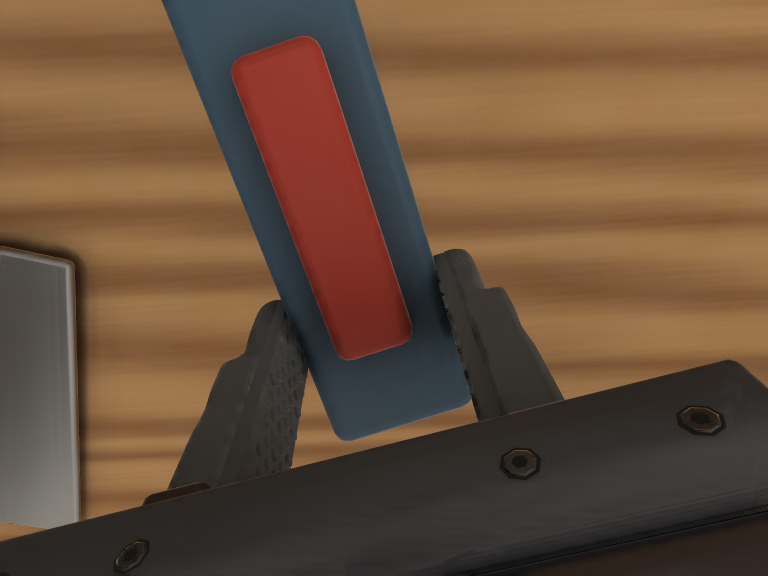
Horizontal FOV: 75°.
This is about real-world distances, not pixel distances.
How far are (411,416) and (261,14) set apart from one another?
0.11 metres

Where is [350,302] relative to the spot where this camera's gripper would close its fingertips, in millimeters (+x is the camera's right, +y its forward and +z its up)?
(-4, -27, 1)

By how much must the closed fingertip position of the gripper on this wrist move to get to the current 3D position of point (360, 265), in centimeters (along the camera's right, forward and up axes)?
(-0.2, -3.0, 1.0)

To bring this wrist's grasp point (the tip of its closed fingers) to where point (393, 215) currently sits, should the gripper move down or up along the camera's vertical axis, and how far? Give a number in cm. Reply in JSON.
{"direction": "up", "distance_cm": 2.4}

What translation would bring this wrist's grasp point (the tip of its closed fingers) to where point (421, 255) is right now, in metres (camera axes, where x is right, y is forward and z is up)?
(0.015, -0.019, 0.014)

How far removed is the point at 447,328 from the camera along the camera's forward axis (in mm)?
144

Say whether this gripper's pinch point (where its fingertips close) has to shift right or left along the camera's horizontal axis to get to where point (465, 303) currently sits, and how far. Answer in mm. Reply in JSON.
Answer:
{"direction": "right", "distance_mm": 24}

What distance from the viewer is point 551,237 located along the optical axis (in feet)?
1.05

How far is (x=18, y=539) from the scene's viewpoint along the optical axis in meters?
0.07

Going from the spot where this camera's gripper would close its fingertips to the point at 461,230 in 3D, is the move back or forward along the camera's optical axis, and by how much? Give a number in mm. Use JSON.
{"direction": "forward", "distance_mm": 160}

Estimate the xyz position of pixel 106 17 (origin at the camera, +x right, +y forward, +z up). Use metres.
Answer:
(-0.143, 0.257, 0.139)

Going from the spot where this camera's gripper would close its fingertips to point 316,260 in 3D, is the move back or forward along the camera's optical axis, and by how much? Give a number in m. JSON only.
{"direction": "back", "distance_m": 0.030}

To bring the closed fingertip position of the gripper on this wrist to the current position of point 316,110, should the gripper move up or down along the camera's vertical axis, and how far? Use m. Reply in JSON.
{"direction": "up", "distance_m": 0.046}

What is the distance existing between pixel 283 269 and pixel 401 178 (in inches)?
1.58

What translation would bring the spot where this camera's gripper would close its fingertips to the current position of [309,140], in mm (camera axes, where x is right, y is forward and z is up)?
(-13, -38, 39)

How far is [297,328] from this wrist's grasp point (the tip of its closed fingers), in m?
0.03

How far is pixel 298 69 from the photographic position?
0.11 meters

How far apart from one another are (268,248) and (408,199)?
0.04m

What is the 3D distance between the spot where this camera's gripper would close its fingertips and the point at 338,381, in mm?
26

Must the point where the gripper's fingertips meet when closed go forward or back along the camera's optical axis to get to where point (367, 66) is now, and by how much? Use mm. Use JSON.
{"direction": "back", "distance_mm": 32}
